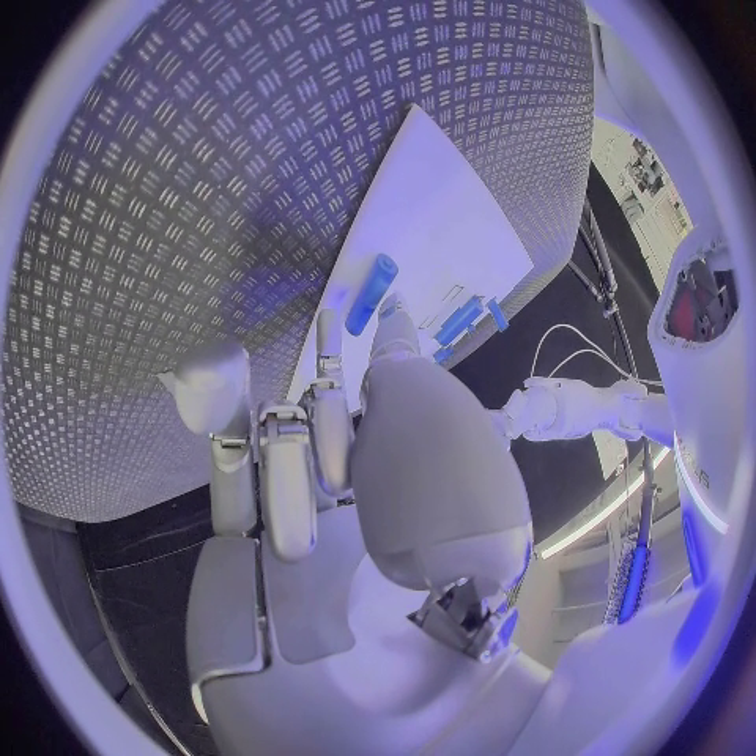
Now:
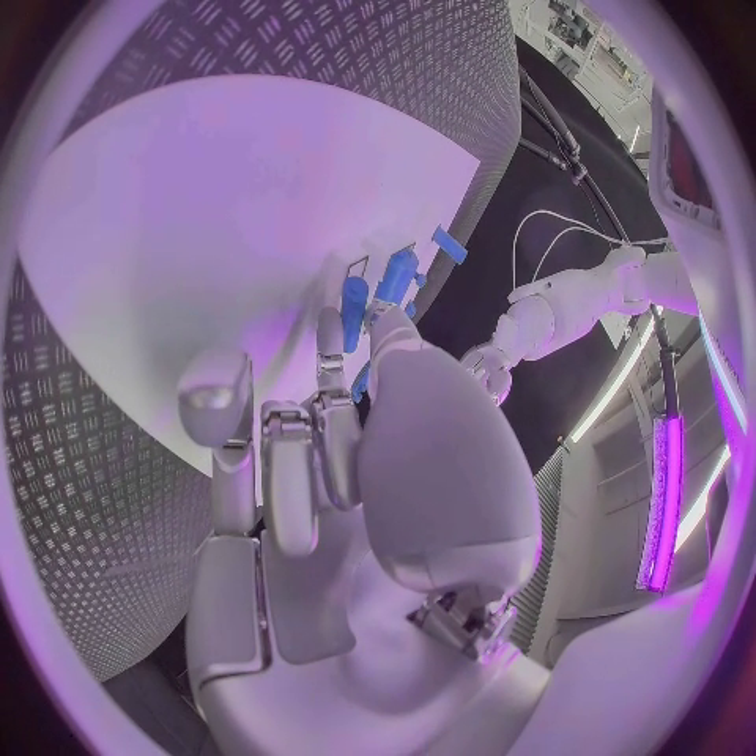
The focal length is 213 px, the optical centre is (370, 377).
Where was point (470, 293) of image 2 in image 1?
[490, 372]
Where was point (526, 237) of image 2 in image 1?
[551, 342]
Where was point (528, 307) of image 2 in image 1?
[538, 394]
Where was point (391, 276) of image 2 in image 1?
[468, 309]
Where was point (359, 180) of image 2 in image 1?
[476, 245]
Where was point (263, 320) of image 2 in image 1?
[408, 284]
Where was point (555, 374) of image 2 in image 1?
[544, 477]
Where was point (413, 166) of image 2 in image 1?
[498, 251]
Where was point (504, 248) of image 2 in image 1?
[531, 345]
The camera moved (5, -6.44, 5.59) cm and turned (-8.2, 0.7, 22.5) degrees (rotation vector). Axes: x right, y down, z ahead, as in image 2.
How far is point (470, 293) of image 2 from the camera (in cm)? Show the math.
In image 1: (490, 372)
Lens distortion: too large to triangulate
Depth by eye ≈ 75.3 cm
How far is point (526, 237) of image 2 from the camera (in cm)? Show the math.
In image 1: (551, 342)
Lens distortion: too large to triangulate
Depth by eye ≈ 55.3 cm
